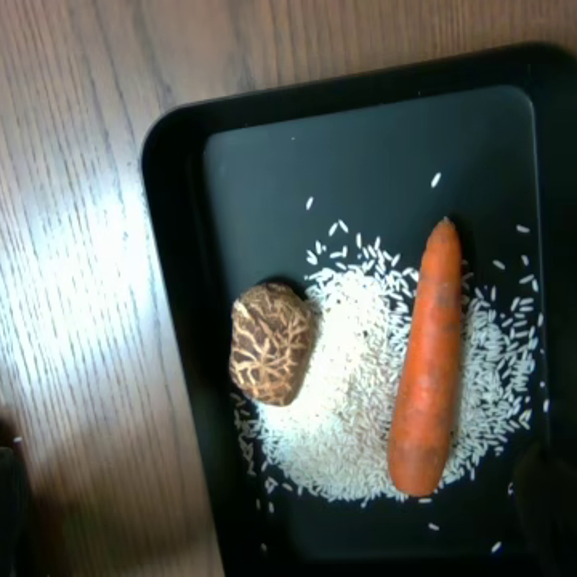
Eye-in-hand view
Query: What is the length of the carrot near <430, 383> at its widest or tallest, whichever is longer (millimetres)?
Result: Somewhere around 129 millimetres.
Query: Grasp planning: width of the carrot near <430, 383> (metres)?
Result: Maybe 0.025 metres.
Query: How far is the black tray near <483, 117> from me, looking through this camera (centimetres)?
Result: The camera is 23.7 centimetres from the black tray near <483, 117>.
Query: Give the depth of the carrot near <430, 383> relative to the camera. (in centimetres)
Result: Maybe 24.7 centimetres.
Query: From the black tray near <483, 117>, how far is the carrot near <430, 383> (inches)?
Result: Approximately 4.9 inches.
